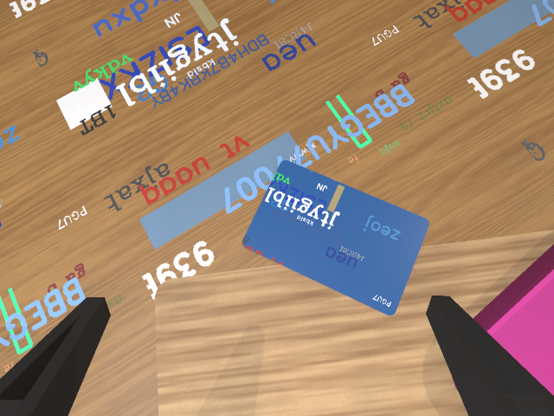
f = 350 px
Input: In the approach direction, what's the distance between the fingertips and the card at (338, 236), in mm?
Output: 83 millimetres ahead.
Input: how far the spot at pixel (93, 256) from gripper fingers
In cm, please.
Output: About 14.1 centimetres straight-line.
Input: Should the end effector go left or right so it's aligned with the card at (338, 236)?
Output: Right, that's it.
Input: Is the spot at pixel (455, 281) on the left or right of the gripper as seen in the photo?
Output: It's right for the spot at pixel (455, 281).
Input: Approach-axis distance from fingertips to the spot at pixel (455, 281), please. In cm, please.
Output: 6.4 centimetres.
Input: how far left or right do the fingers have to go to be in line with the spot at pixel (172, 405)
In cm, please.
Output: Roughly 4.9 centimetres left.
